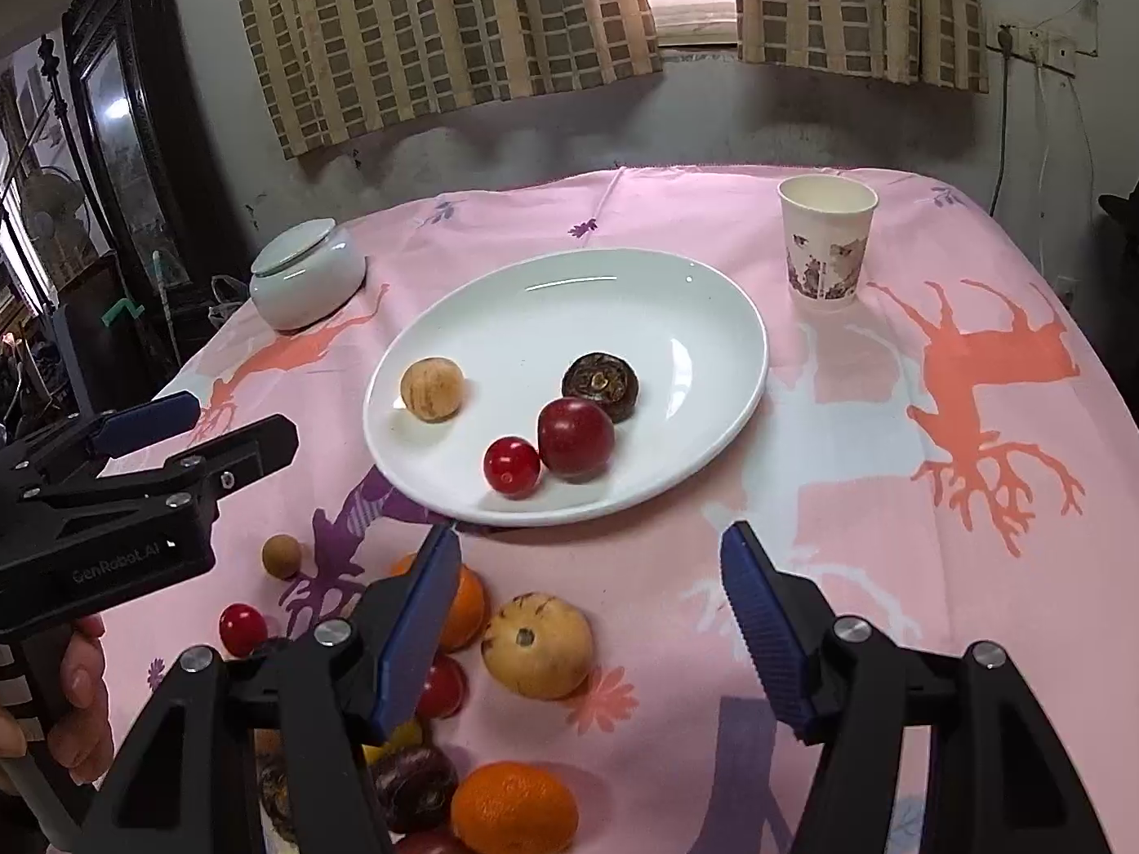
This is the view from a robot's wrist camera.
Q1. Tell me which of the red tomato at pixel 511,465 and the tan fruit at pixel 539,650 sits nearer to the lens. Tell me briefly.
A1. The tan fruit, I think.

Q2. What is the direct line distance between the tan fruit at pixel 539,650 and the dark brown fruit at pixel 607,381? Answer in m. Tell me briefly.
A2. Best guess: 0.153m.

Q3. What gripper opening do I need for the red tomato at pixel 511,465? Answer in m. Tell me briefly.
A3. About 0.030m across.

